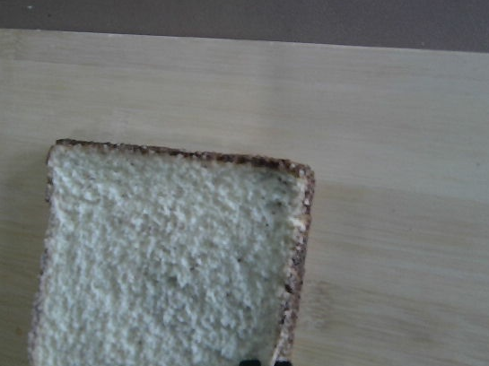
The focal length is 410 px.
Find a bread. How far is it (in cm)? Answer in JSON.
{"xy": [173, 258], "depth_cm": 14.3}
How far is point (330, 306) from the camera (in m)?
0.158
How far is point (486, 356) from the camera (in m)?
0.145
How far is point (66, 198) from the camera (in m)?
0.150
